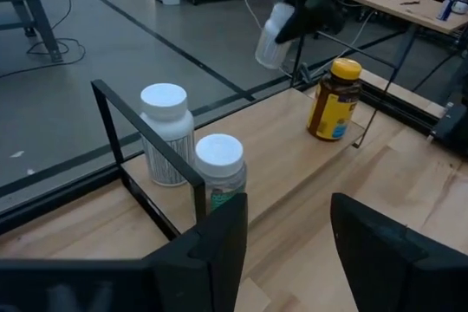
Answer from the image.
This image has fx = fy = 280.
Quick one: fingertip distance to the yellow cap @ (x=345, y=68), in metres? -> 0.380 metres
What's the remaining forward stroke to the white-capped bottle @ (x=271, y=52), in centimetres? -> 40.6 centimetres
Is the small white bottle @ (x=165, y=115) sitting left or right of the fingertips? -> Left
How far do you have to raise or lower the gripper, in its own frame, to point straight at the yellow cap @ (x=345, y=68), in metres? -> Up 0.038 metres
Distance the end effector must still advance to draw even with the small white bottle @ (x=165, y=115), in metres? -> 0.221 metres
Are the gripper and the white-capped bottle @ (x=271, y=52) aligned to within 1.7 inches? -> Nope
